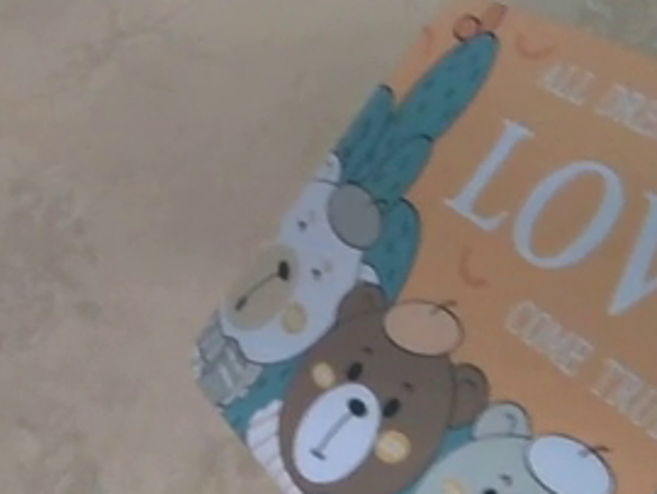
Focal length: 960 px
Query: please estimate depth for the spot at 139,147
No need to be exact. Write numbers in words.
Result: Forty-eight centimetres.
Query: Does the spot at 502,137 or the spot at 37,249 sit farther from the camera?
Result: The spot at 37,249.
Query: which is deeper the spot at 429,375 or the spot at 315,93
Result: The spot at 315,93.
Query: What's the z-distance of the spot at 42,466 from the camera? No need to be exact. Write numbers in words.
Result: Forty-two centimetres.
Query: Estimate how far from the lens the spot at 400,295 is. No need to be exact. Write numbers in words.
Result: Twenty-four centimetres.
